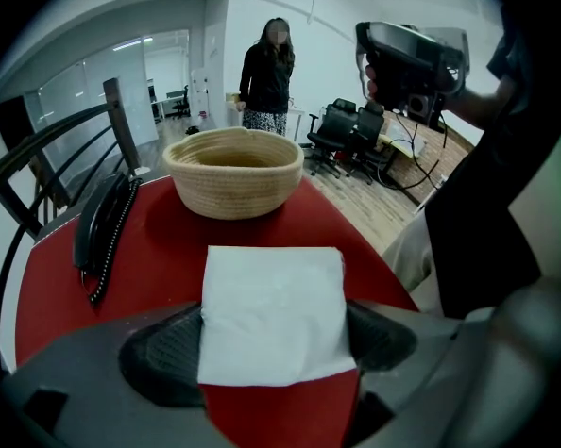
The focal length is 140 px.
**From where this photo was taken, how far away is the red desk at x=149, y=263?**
approx. 5.7in

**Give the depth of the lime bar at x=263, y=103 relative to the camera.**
can't see any lime bar

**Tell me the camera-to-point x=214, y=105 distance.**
approx. 69.7in

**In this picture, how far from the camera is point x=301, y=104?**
approx. 76.6in

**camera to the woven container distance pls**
approx. 5.6in

